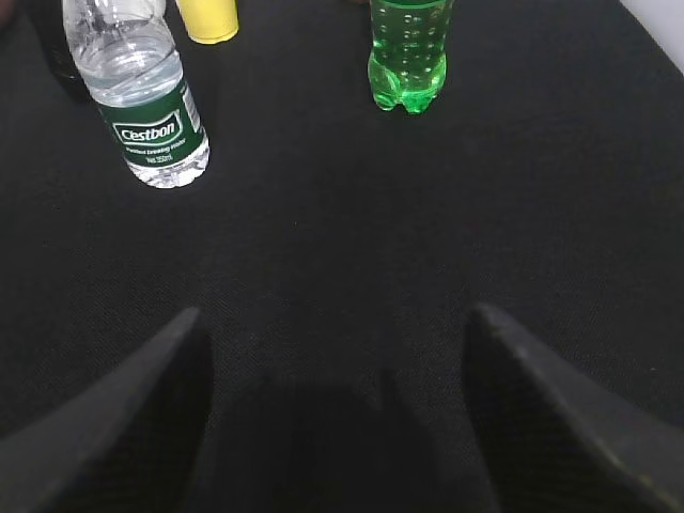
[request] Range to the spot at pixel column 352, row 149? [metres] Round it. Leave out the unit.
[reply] 0.35
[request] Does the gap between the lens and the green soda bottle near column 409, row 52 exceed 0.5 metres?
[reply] no
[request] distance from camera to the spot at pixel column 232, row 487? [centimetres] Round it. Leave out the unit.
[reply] 24
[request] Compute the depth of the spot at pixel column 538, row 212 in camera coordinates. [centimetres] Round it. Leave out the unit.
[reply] 31
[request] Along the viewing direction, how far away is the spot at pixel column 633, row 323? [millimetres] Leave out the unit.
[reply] 271
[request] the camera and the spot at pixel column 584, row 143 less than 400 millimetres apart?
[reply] yes
